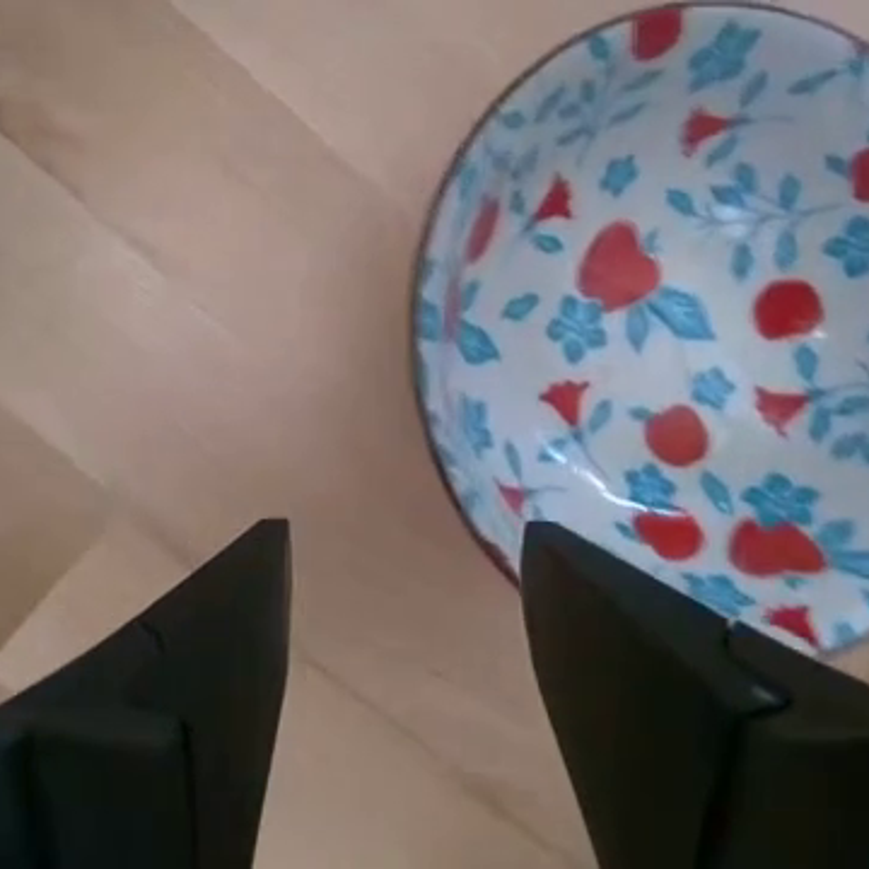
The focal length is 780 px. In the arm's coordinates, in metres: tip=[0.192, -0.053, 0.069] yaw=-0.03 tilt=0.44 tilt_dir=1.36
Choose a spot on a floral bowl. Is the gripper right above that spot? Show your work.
Floral bowl: at (722, 353)
Where the gripper would land: (356, 534)
Offset right in the picture ~ 0.086 m
Offset up in the picture ~ 0.044 m
Picture right, in the arm's axes = (cos(yaw), sin(yaw)) = (cos(-0.03), sin(-0.03)) = (1.000, -0.030)
Picture up, in the arm's axes = (-sin(yaw), cos(yaw)) = (0.030, 1.000)
Move = offset right * picture right + offset up * picture up = 0.086 * (1.000, -0.030) + 0.044 * (0.030, 1.000) = (0.087, 0.041) m
Target = tip + move = (0.192, -0.053) + (0.087, 0.041) = (0.279, -0.012) m
Length of the move = sqrt(0.087**2 + 0.041**2) = 0.096 m
Lined up (within 0.02 m)? 0.096 >= 0.02, so no
